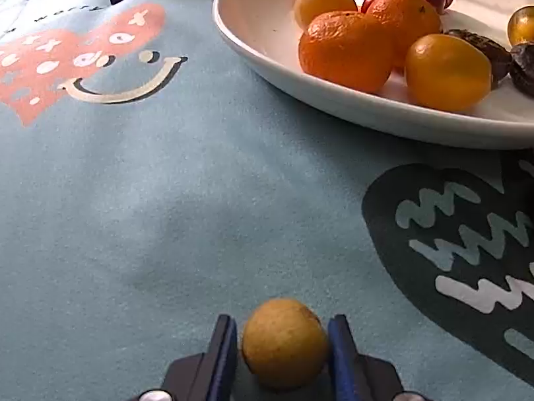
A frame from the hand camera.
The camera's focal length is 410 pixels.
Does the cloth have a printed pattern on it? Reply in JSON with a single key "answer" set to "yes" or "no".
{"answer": "yes"}
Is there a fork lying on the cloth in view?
No, there isn't.
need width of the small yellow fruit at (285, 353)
Roughly 2.4 centimeters.
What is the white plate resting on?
A blue-green patterned cloth
